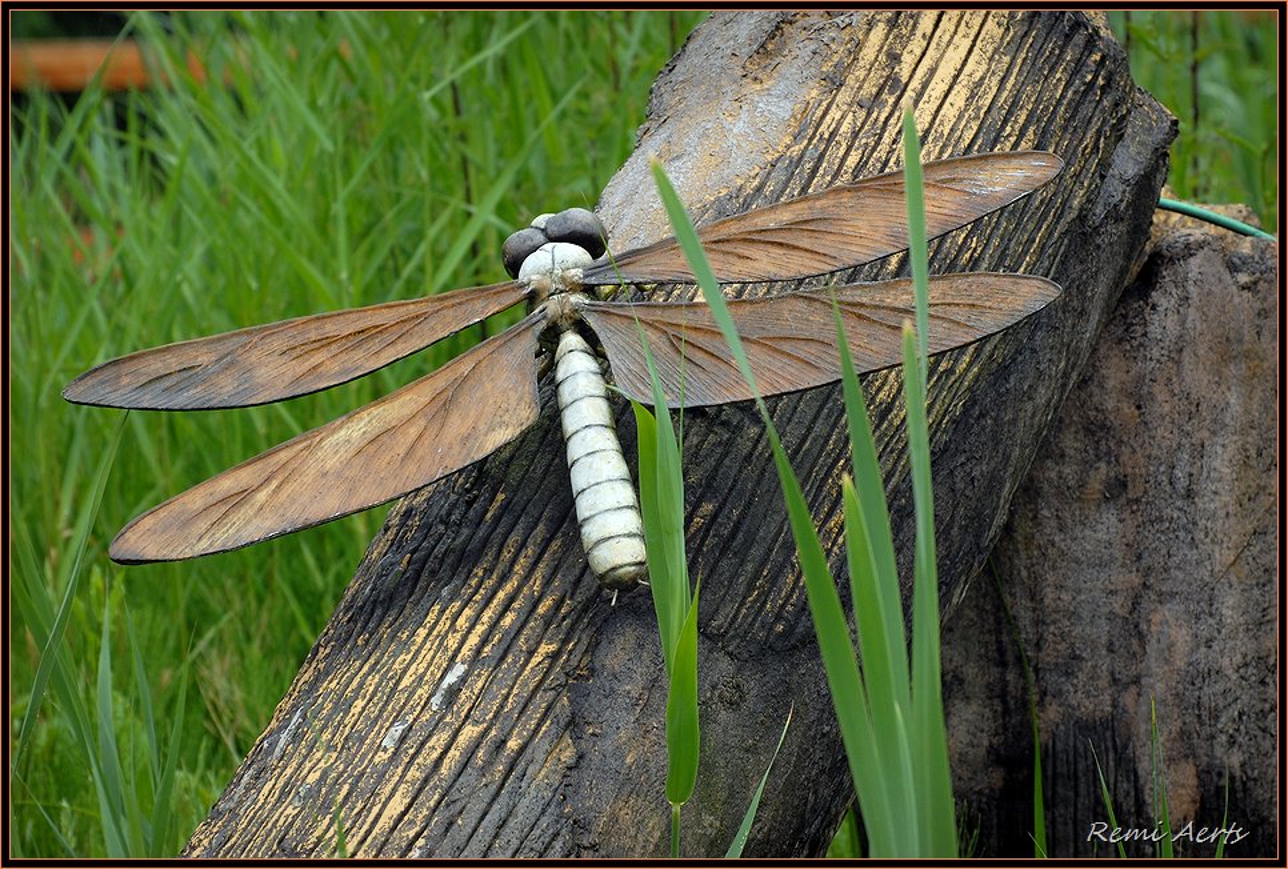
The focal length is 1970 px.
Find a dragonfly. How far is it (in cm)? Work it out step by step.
Position in the image: (575, 351)
Endpoints: (111, 543), (1055, 167)
Size in pixels = √((1055 − 111)² + (543 − 167)²) = 1016 px
True size ≈ 55.1 cm
Distance from the camera = focal length × true size / size in pixels = 1970 × 55.1 / 1016 = 106.8 cm
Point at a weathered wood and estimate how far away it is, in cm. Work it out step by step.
Position in the image: (495, 545)
Endpoints: (388, 852), (1095, 25)
Size in pixels = √((1095 − 388)² + (852 − 25)²) = 1088 px
True size ≈ 57.8 cm
Distance from the camera = focal length × true size / size in pixels = 1970 × 57.8 / 1088 = 104.7 cm
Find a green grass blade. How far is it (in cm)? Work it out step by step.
Position in the image: (807, 556)
Endpoints: (658, 167), (898, 849)
Size in pixels = √((898 − 658)² + (849 − 167)²) = 723 px
True size ≈ 29.9 cm
Distance from the camera = focal length × true size / size in pixels = 1970 × 29.9 / 723 = 81.5 cm
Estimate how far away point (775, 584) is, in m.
1.03
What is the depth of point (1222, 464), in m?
1.24
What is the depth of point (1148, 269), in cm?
125.5
